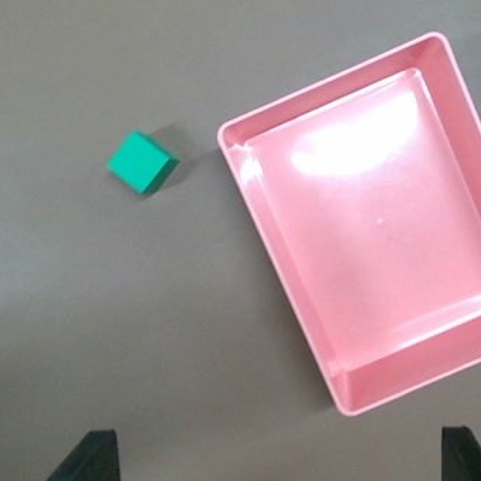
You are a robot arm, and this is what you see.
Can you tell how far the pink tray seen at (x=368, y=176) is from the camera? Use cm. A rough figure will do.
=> roughly 62 cm
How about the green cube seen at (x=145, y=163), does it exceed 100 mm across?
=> no
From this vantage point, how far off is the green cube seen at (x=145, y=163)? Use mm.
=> roughly 577 mm
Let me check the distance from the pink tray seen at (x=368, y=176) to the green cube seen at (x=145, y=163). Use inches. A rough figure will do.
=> roughly 10 in
